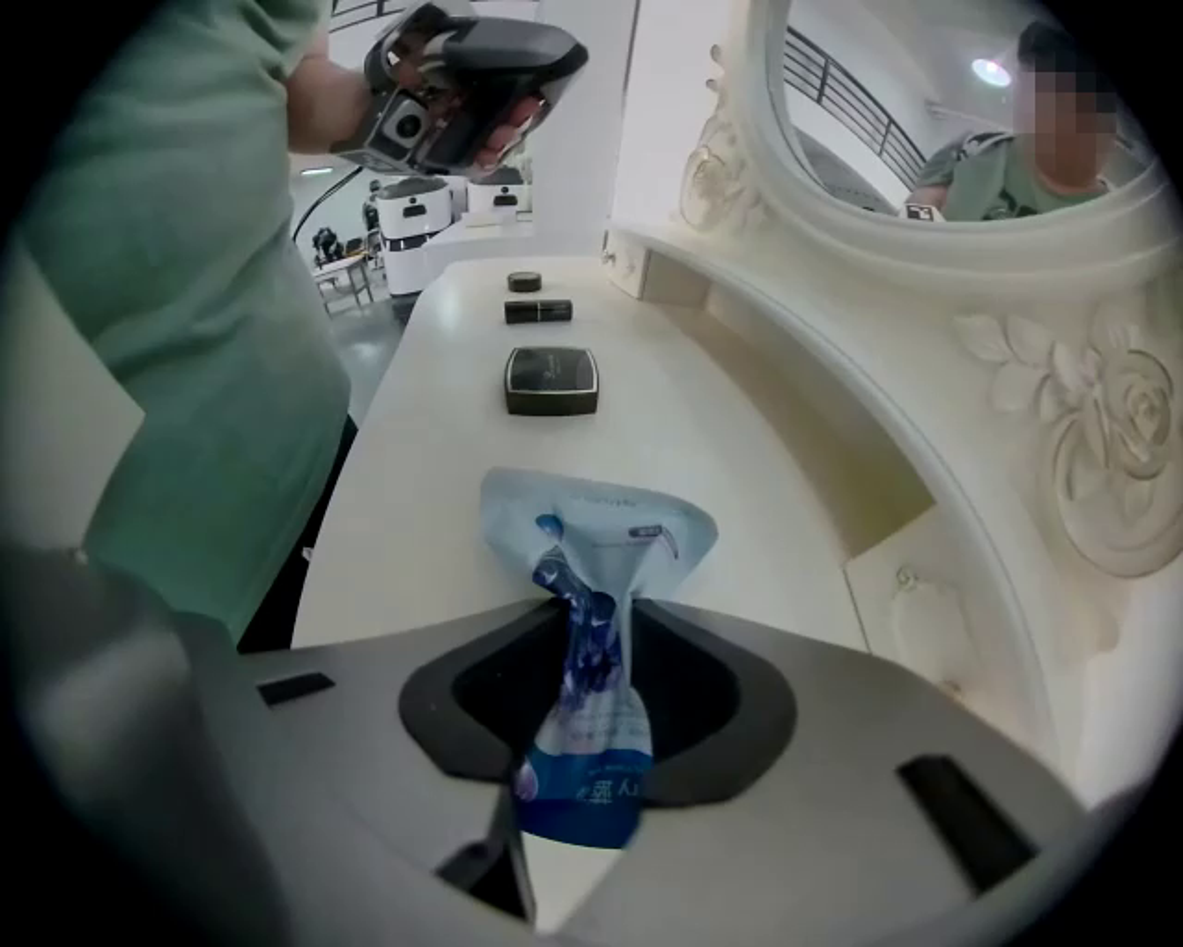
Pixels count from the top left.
the black compact at (548, 383) depth: 18.4 cm
the black compact at (548, 383) aperture needed: 6.4 cm
